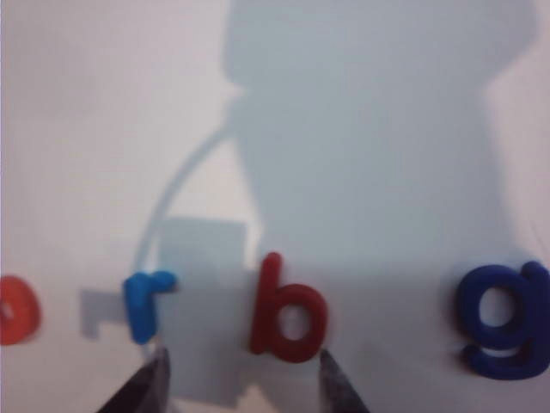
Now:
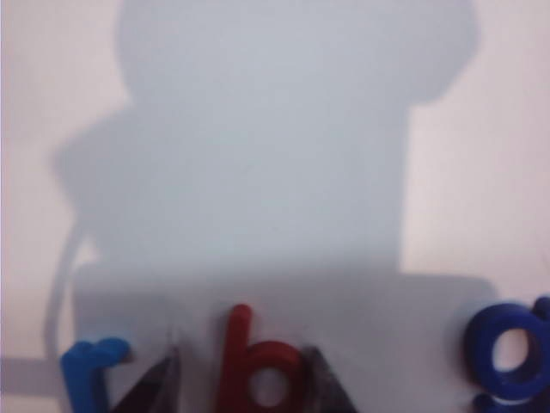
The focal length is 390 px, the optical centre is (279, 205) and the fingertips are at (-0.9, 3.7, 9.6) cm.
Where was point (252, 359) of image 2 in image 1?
[281, 297]
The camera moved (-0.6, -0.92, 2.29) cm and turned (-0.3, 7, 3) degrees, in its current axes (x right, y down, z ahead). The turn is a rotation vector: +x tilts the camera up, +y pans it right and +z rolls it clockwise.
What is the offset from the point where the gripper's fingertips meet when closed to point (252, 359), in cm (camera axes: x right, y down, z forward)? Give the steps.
Same point in image 1: (281, 297)
Lens distortion: small
Corrected for the turn = (281, 297) rotated by (0.3, -7, -3) degrees = (238, 296)
Shift in y = 296 - 359 = -63 px
Pixels from centre = 296 - 205 = 91 px
Depth = (focal length * move down - pixels from centre * move ahead) / shift = (390 * (-0.92) - 91 * 2.29) / (-63) = (-358.8 - 208.39) / (-63) = -567.19 / (-63) = 9.0 cm
Right of the camera = (x - centre x) * depth / focal length = (252 - 279) * 9.0 / 390 = -0.6 cm
Down from the camera = (y - centre y) * depth / focal length = (359 - 205) * 9.0 / 390 = 3.6 cm
From the fingertips = (right, down, depth) - fingertips = (-0.6, 3.6, 9.0) - (-0.9, 3.7, 9.6) = (0.3, -0.1, -0.6) cm
Is that point where the fingertips would close? yes
